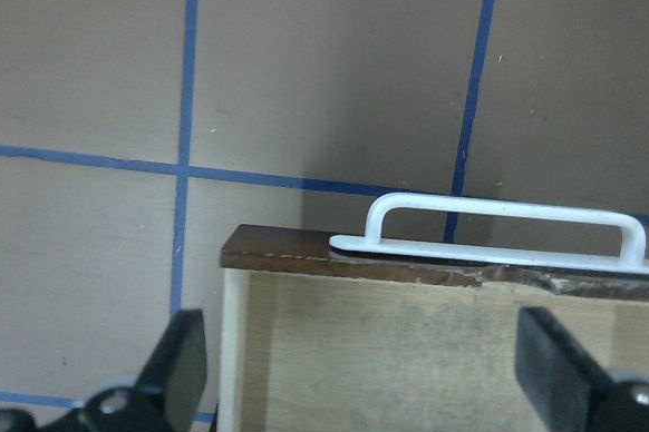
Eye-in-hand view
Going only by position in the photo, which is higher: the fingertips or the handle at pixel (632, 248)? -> In the photo, the handle at pixel (632, 248) appears higher than the fingertips.
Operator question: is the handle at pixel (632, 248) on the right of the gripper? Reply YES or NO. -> YES
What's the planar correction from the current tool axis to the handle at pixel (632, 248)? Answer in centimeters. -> Shift 17 centimeters to the right and 3 centimeters down.
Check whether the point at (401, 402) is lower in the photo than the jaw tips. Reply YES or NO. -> YES.
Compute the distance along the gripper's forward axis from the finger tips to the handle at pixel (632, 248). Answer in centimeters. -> Looks like 15 centimeters.
